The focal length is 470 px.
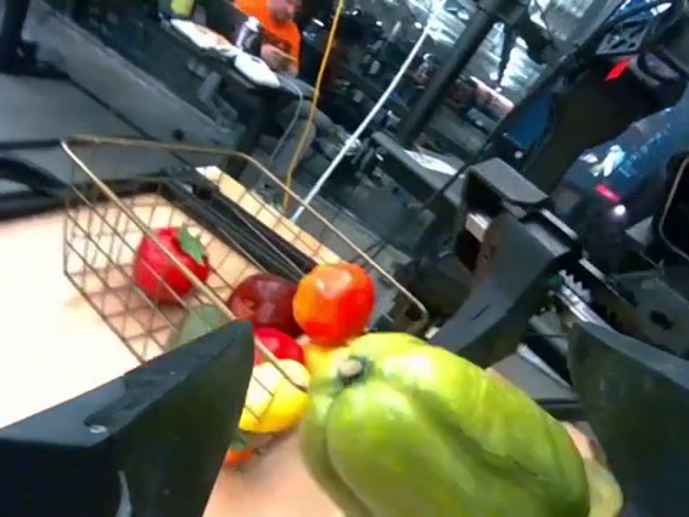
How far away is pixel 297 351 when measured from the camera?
1.268ft

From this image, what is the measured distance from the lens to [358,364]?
11.1 centimetres

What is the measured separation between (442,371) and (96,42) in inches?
164.83

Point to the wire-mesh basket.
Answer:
(106, 236)

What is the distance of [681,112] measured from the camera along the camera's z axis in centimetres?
99.8

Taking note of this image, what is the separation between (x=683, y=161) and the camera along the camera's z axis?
0.441 ft

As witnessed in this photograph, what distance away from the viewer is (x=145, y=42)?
336.4cm

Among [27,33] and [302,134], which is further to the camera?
[27,33]

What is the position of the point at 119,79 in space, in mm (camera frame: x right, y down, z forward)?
(-1512, -1206, 3216)

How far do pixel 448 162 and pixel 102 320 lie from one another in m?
1.031

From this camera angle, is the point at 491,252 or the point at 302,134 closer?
the point at 491,252

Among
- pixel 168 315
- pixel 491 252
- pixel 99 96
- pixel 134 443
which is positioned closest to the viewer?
pixel 134 443

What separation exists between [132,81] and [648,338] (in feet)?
12.318

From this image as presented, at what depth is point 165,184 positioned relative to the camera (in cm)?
61.0

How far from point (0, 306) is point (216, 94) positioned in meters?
3.075

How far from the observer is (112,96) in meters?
2.915

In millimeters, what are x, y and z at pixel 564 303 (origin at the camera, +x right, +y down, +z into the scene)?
(83, 17, 170)

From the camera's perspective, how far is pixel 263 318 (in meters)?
0.425
